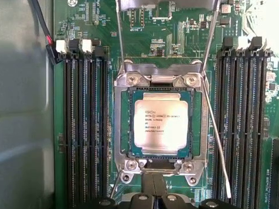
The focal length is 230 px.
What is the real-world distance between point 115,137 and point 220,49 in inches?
4.27

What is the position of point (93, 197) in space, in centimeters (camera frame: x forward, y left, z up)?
(19.6, 4.0, -8.1)

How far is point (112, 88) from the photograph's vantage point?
193 millimetres

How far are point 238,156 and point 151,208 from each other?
0.382 feet

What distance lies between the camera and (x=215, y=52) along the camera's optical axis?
0.621 feet

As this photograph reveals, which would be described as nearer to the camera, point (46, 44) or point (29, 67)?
point (29, 67)

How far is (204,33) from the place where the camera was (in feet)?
0.621

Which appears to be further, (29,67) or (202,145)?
(202,145)

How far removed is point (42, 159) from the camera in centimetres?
18.7

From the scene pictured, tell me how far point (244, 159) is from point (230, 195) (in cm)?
3.2

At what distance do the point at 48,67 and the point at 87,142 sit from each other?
70mm

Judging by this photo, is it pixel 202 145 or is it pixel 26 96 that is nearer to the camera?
pixel 26 96

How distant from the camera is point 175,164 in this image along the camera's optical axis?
18.7cm

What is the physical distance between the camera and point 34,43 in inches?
6.73

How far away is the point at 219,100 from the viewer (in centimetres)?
18.6

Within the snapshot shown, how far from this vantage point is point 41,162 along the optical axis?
0.187 meters

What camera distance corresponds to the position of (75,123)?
7.64 inches

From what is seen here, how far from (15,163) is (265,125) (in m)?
0.189

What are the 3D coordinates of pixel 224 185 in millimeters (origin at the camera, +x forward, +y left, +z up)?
(186, -70, -67)

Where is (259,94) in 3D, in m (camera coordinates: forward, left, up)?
(0.184, -0.095, 0.007)

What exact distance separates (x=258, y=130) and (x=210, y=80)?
0.183ft
